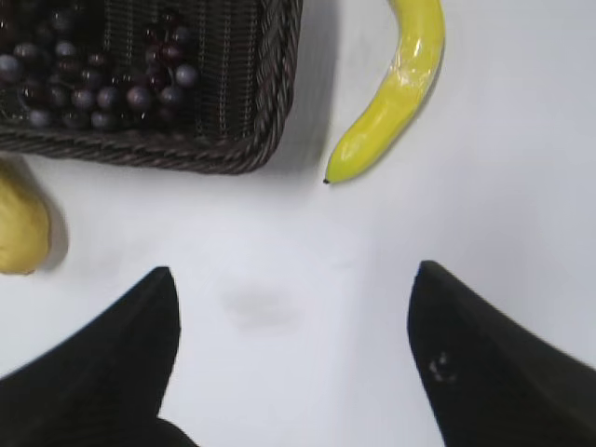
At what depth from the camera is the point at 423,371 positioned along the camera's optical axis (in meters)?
0.11

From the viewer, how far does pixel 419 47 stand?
0.33m

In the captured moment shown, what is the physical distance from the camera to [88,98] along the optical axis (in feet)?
1.14

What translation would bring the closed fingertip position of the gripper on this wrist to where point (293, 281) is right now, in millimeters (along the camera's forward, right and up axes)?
(259, -4, -37)

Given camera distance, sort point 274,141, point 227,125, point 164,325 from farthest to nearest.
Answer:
point 227,125, point 274,141, point 164,325

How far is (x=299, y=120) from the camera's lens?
14.72 inches

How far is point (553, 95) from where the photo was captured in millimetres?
359

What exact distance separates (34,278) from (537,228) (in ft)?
1.38

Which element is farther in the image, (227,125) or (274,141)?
(227,125)

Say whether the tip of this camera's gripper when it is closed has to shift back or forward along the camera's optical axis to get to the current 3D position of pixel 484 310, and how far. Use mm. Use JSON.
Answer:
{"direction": "back", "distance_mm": 28}

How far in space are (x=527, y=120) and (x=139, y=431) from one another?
1.177 feet

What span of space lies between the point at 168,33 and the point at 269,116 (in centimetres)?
13.5

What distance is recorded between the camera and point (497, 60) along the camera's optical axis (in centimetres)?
36.1

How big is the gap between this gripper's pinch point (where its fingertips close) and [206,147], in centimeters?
21.1

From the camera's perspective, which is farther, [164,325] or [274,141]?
[274,141]

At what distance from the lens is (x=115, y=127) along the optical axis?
1.147 feet

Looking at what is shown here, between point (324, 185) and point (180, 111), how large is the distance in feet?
0.43

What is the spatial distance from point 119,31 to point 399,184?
0.26 metres

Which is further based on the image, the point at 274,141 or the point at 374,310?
the point at 374,310

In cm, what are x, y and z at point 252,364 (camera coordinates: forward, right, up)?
(38.7, -4.0, -13.3)

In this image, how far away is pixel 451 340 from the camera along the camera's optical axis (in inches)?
3.72

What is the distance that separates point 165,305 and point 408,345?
1.010 ft

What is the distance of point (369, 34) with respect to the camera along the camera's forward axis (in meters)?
0.37

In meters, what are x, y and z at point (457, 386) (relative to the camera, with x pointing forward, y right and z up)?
(0.092, 0.032, -0.036)

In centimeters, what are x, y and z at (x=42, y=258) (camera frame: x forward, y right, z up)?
(37.7, -21.1, -4.2)

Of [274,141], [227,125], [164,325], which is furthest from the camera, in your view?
[227,125]

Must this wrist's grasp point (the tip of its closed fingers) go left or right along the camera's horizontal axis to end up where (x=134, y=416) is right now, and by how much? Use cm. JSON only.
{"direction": "left", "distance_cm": 3.2}
